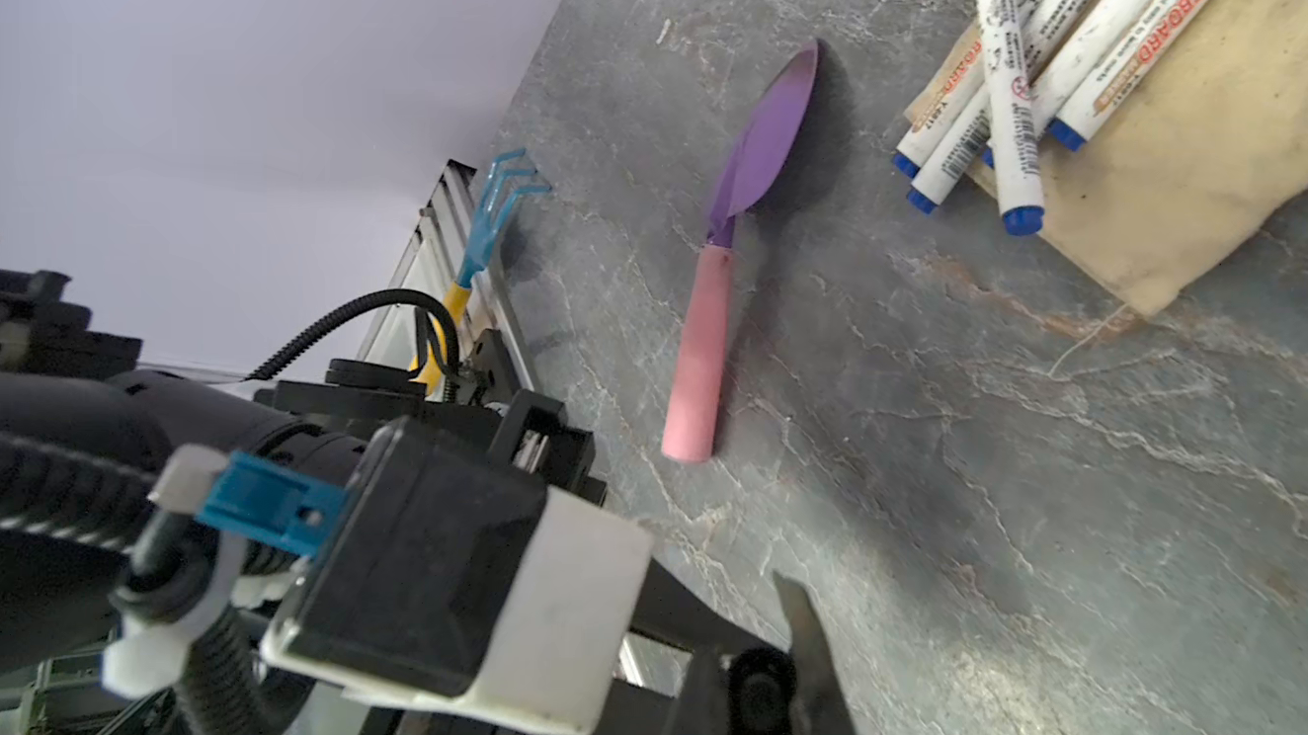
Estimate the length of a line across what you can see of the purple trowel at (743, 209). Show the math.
Real size ≈ 19.2 cm
Opposite edges: (674, 458), (783, 69)
Size in pixels = √((783 - 674)² + (458 - 69)²) = 404 px
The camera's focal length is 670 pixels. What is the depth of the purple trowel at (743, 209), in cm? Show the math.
Distance from the camera = focal length · real size / size in pixels = 670 · 19.2 / 404 = 31.8 cm
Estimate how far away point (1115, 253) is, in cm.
21.6
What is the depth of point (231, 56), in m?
0.529
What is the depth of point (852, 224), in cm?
30.6
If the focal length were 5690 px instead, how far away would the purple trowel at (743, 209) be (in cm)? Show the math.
Distance from the camera = focal length · real size / size in pixels = 5690 · 19.2 / 404 = 270.4 cm
